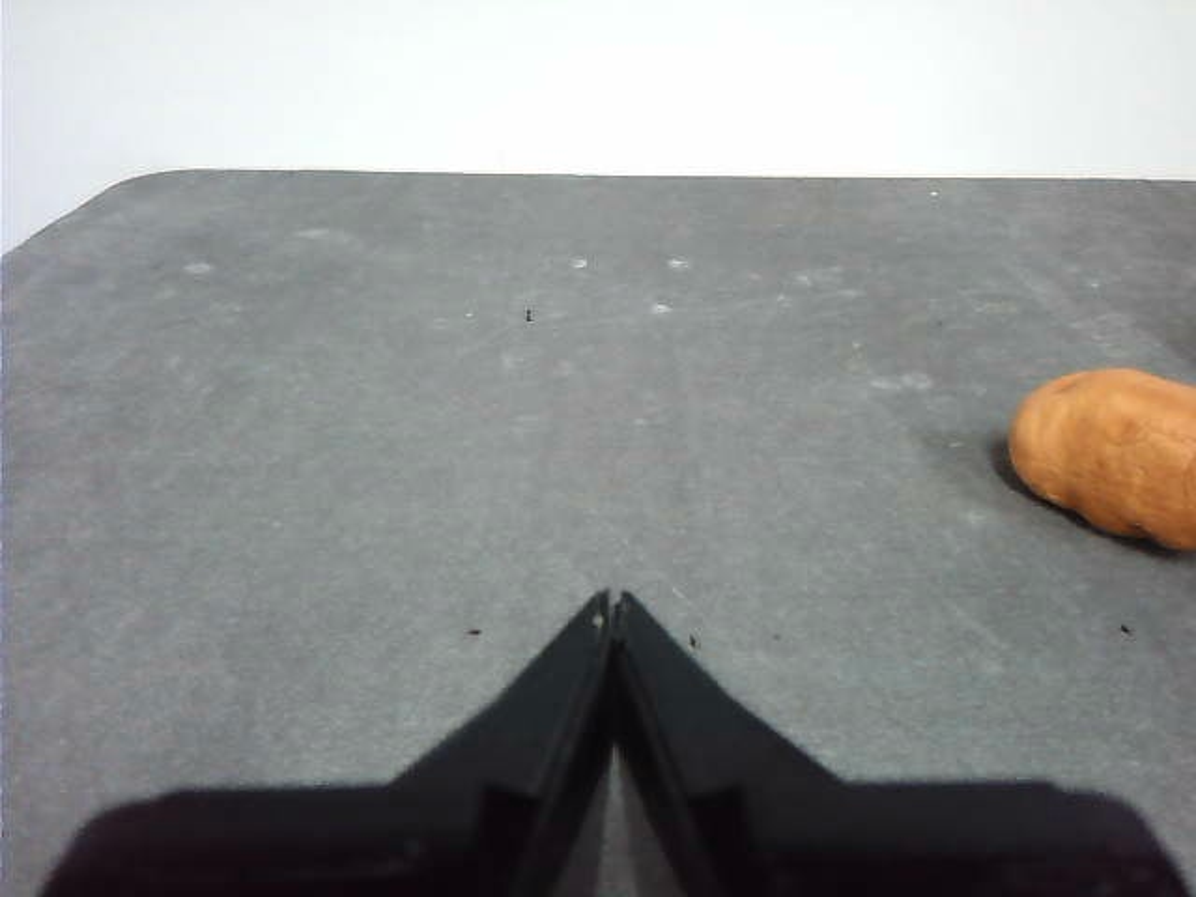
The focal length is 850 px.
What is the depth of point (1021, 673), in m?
0.266
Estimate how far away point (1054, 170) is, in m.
0.734
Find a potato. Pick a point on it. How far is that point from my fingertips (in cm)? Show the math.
Where the fingertips would meet: at (611, 620), depth ≈ 13.3 cm
Potato: at (1109, 456), depth ≈ 30.7 cm
Forward = object depth - fingertip depth = 30.7 - 13.3 = 17.4 cm
Right of the fingertips ≈ 17.9 cm
Down from the fingertips ≈ -2.4 cm
Distance = sqrt(forward^2 + right^2 + down^2) = sqrt(17.4^2 + 17.9^2 + (-2.4)^2) = 25.1 cm
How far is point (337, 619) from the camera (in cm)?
28.1
